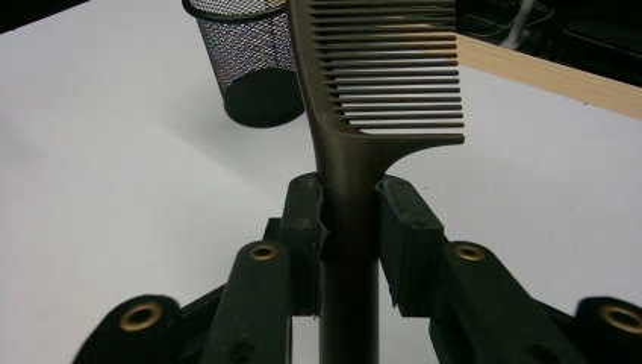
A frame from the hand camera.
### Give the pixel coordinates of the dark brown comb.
(x=356, y=106)

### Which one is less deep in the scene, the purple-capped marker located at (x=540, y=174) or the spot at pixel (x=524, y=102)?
not in frame

